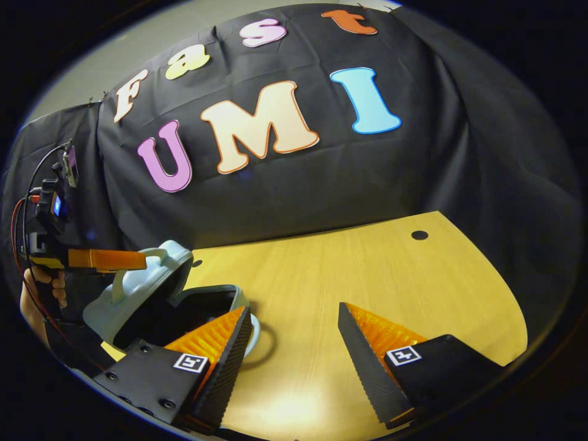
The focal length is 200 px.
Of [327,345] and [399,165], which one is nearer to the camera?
[327,345]

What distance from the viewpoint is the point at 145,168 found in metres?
0.667

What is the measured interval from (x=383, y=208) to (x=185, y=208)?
2.631ft

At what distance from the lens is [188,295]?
1.437ft

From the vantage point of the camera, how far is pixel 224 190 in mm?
700

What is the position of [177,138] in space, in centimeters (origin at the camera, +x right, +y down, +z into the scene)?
(-45.2, -36.9, 60.7)

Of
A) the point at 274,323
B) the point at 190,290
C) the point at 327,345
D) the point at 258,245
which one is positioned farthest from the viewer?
the point at 258,245

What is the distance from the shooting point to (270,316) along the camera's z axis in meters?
0.404

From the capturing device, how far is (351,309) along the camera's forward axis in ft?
0.413

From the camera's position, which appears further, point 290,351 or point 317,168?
point 317,168

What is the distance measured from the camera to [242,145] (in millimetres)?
634

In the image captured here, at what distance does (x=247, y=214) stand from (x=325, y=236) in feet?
1.014

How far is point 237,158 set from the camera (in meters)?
0.650

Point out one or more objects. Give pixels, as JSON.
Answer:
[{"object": "suitcase", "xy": [155, 294]}]

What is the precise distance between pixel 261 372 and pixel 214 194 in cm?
67.7

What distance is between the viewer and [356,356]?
85mm

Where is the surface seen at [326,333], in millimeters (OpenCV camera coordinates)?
(68, 258, 331)

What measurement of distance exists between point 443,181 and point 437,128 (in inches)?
10.08
